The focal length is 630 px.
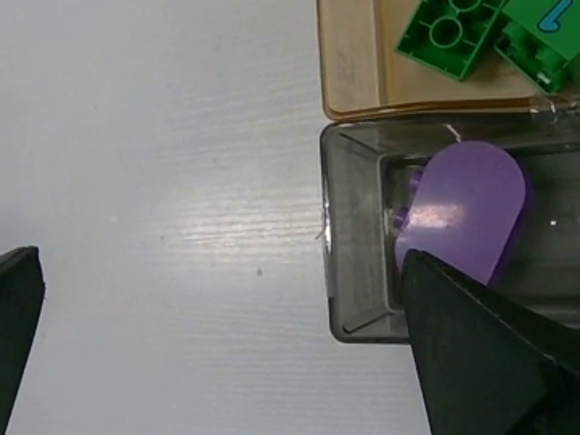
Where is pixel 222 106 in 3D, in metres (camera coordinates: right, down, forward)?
(-0.035, -0.058, 0.324)

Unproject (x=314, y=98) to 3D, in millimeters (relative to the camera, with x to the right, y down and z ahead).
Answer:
(11, -58, 304)

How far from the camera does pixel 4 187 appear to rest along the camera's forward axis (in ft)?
1.258

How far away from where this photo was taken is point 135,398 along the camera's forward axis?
1.113 ft

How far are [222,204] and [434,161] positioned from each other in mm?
119

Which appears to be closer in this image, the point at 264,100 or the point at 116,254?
the point at 264,100

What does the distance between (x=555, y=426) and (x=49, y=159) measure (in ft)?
1.131

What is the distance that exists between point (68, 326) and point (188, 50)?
17.2cm

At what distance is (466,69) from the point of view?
0.253 metres

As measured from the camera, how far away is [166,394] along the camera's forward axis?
33.2cm

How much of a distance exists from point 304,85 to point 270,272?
0.092 meters

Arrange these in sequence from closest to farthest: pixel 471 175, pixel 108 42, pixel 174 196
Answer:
pixel 471 175 < pixel 174 196 < pixel 108 42

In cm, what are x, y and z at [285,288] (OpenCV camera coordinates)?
(-0.3, 3.4, 30.7)

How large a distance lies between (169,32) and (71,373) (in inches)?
7.90

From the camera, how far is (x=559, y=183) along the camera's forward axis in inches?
10.28

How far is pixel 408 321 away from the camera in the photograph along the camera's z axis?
148 mm

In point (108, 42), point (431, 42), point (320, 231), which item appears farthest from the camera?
point (108, 42)

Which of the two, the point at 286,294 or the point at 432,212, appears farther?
the point at 286,294

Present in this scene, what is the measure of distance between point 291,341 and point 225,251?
0.055 meters

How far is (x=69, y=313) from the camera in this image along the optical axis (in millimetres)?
359

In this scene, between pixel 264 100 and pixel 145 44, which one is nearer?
pixel 264 100

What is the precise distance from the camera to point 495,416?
0.099m

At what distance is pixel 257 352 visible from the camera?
1.024ft
